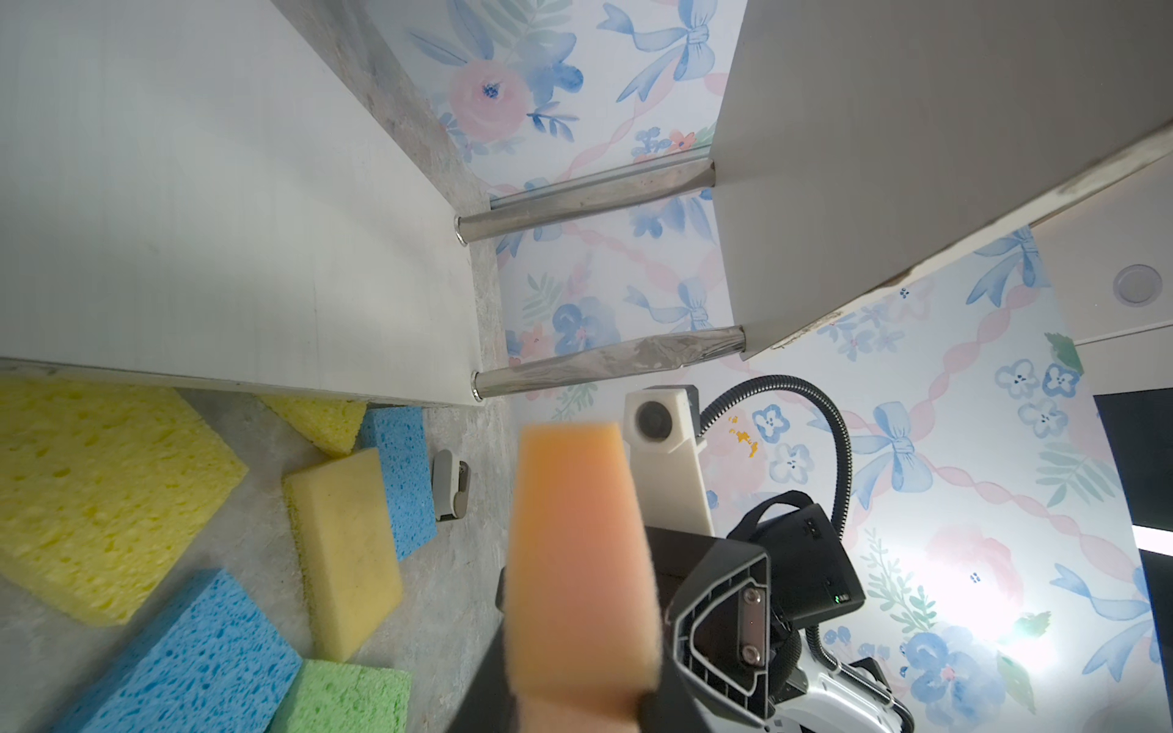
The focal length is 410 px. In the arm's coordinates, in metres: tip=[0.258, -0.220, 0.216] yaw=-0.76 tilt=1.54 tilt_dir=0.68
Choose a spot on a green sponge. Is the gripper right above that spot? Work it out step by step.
Green sponge: at (344, 698)
Where the gripper would land: (84, 673)
Gap right in the picture: about 0.163 m
Gap up in the picture: about 0.052 m (measured in the arm's xy plane; from this camera angle, the point appears below the landing spot)
Picture right, in the arm's axes = (cos(yaw), sin(yaw)) = (cos(-0.76), sin(-0.76)) = (0.725, -0.689)
Picture up, in the arm's axes = (-sin(yaw), cos(yaw)) = (0.689, 0.725)
Move = gap right * picture right + gap up * picture up = 0.163 * (0.725, -0.689) + 0.052 * (0.689, 0.725) = (0.154, -0.075) m
Target = tip + move = (0.258, -0.220) + (0.154, -0.075) = (0.412, -0.295) m
Distance to move = sqrt(0.154^2 + (-0.075)^2) = 0.171 m
Lined up (within 0.02 m)? 0.171 >= 0.02, so no
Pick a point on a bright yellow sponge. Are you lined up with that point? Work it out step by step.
Bright yellow sponge: at (120, 474)
Where the gripper would land: (84, 673)
Gap right in the picture: about -0.016 m (measured in the arm's xy plane; from this camera angle, the point appears right of the landing spot)
Gap up in the picture: about 0.065 m
Picture right, in the arm's axes = (cos(yaw), sin(yaw)) = (cos(-0.76), sin(-0.76)) = (0.725, -0.689)
Picture up, in the arm's axes = (-sin(yaw), cos(yaw)) = (0.689, 0.725)
Move = gap right * picture right + gap up * picture up = -0.016 * (0.725, -0.689) + 0.065 * (0.689, 0.725) = (0.033, 0.058) m
Target = tip + move = (0.258, -0.220) + (0.033, 0.058) = (0.291, -0.162) m
Distance to move = sqrt(0.033^2 + 0.058^2) = 0.067 m
Lined up (within 0.02 m)? 0.067 >= 0.02, so no
